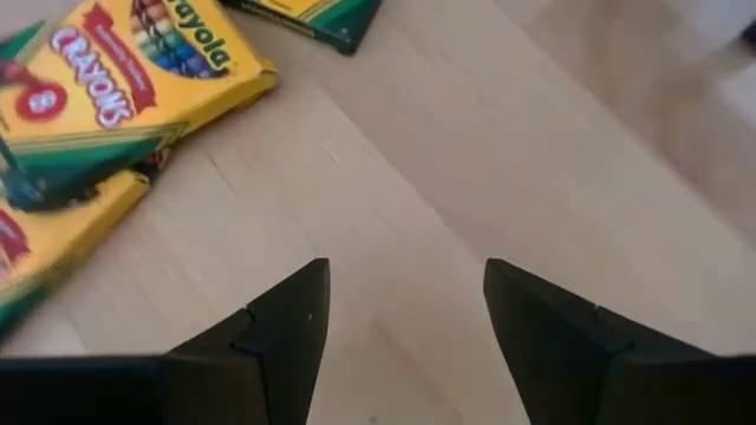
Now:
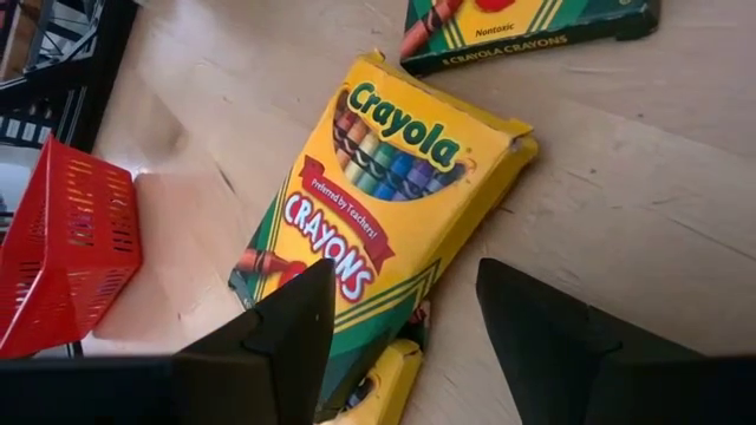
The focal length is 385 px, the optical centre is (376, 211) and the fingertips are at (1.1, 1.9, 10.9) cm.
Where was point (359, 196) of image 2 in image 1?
[140, 57]
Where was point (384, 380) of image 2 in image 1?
[110, 193]
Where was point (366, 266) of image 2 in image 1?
[129, 107]
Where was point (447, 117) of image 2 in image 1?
[229, 38]
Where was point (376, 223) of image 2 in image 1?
[148, 81]
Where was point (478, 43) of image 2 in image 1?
[267, 5]
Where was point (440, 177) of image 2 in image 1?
[210, 71]
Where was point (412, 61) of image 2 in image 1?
out of view
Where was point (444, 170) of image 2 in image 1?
[215, 68]
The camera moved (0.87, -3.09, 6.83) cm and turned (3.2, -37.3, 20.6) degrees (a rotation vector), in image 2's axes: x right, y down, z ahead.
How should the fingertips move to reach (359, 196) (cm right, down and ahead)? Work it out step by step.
Same point in image 1: (140, 57)
Lens distortion: small
Without the rotation = (140, 57) rotated by (-3.2, 37.3, -20.6) degrees = (384, 140)
Disparity in y = 140 - 196 = -56 px
Pixels from centre = 140 - 211 = -71 px
Depth = (focal length * move down - pixels from centre * move ahead) / disparity = (385 * (-3.09) - (-71) * 6.83) / (-56) = (-1189.65 - (-484.93)) / (-56) = -704.72 / (-56) = 12.6 cm
Right of the camera = (x - centre x) * depth / focal length = (359 - 376) * 12.6 / 385 = -0.6 cm
Down from the camera = (y - centre y) * depth / focal length = (196 - 211) * 12.6 / 385 = -0.5 cm
Offset = (right, down, depth) - fingertips = (-0.6, -0.5, 12.6) - (1.1, 1.9, 10.9) = (-1.7, -2.4, 1.7) cm
Is that point where the fingertips would close? no
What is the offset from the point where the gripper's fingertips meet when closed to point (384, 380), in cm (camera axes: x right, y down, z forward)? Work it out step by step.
Same point in image 1: (110, 193)
Lens distortion: small
Without the rotation = (110, 193) rotated by (-3.2, 37.3, -20.6) degrees = (401, 254)
Disparity in y = 254 - 380 = -126 px
Pixels from centre = 254 - 211 = 43 px
Depth = (focal length * move down - pixels from centre * move ahead) / disparity = (385 * (-3.09) - 43 * 6.83) / (-126) = (-1189.65 - 293.69) / (-126) = -1483.34 / (-126) = 11.8 cm
Right of the camera = (x - centre x) * depth / focal length = (384 - 376) * 11.8 / 385 = 0.2 cm
Down from the camera = (y - centre y) * depth / focal length = (380 - 211) * 11.8 / 385 = 5.2 cm
Offset = (right, down, depth) - fingertips = (0.2, 5.2, 11.8) - (1.1, 1.9, 10.9) = (-0.9, 3.3, 0.9) cm
Is that point where the fingertips would close? no
